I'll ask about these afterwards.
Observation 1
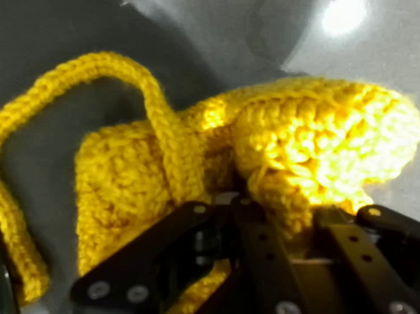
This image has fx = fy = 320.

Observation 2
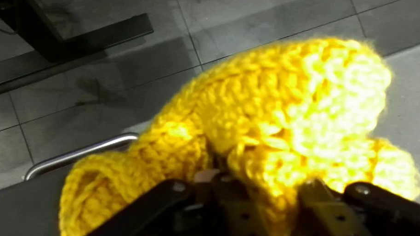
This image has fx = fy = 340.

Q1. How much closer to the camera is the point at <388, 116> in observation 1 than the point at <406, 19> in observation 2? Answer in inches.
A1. 43.9

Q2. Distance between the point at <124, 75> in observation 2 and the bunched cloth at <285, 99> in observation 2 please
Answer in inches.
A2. 38.2

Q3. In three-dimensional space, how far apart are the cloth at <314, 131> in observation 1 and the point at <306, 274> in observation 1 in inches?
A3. 2.2

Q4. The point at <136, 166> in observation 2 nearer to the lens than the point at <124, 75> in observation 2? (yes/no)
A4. Yes

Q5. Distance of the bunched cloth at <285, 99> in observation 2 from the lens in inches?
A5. 5.0

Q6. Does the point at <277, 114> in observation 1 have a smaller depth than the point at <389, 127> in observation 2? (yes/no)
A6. Yes

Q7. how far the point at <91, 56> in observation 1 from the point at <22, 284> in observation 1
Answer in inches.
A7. 4.9

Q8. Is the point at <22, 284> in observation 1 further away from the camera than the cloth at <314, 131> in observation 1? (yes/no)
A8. Yes

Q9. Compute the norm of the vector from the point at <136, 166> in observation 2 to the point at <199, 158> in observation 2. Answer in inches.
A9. 1.0

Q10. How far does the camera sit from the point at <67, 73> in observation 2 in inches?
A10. 39.8

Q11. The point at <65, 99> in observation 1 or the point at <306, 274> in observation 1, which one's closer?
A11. point at <306, 274> in observation 1

